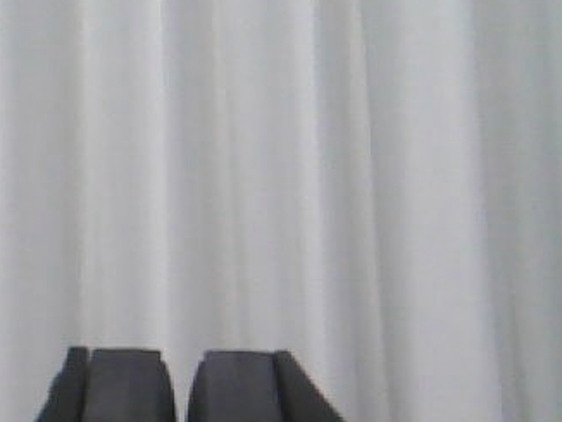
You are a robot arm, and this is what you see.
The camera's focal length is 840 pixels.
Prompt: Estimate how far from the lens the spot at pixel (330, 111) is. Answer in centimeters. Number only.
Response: 78.9

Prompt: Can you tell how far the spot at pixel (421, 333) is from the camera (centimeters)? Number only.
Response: 78.8

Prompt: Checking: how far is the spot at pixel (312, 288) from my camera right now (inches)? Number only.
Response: 30.0

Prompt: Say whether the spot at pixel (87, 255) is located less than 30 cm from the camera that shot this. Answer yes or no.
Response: No.

